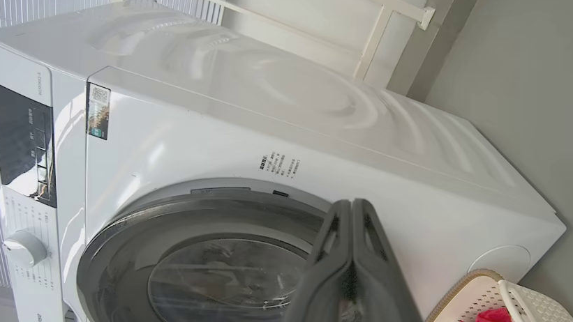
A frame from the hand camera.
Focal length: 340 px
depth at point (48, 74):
17 inches
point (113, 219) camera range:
20 inches
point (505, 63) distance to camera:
30 inches
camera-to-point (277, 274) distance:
23 inches
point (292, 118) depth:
19 inches
